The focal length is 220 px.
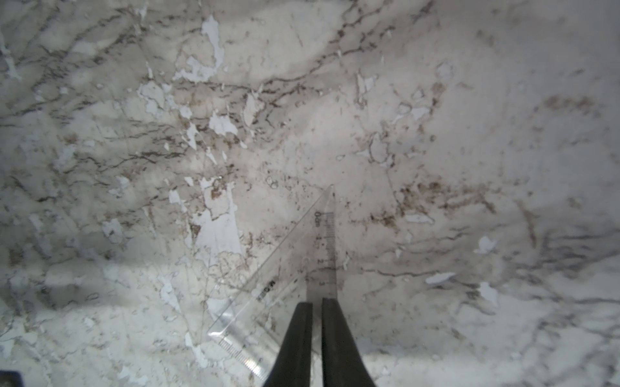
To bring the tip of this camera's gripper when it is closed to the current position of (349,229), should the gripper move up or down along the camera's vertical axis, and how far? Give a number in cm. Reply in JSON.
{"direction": "up", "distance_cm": 3.6}

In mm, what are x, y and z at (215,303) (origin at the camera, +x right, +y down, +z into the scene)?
(-47, 51, 107)

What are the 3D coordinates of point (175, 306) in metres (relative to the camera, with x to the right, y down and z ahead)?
(-0.069, 0.054, 0.109)

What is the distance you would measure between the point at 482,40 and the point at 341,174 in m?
0.068

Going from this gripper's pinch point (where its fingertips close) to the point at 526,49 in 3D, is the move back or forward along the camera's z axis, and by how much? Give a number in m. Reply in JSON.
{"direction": "back", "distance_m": 0.017}

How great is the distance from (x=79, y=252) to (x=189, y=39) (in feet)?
0.376

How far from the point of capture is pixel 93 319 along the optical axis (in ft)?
0.382

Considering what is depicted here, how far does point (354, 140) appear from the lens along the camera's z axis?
0.089 m

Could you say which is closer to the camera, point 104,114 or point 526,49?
point 526,49

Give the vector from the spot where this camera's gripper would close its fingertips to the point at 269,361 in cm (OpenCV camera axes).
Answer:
(-2.1, 2.7, 1.2)

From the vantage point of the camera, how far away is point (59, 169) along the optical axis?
0.107 meters

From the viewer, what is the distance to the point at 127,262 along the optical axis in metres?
0.110

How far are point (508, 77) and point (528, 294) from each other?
8.1cm

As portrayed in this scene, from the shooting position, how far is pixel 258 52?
9.0 cm

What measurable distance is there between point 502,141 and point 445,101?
0.026 metres

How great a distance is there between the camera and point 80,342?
0.119m

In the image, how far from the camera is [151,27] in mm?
93

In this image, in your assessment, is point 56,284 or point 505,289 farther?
point 56,284

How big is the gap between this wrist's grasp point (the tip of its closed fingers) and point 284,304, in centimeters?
1.6

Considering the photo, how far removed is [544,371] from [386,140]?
0.114 m

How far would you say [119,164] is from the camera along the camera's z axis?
0.103m

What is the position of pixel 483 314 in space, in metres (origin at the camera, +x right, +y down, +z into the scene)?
(0.073, 0.049, 0.092)

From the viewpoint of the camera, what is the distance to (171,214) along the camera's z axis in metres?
0.103

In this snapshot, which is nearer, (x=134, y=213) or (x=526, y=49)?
(x=526, y=49)

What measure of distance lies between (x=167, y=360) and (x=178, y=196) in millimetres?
83
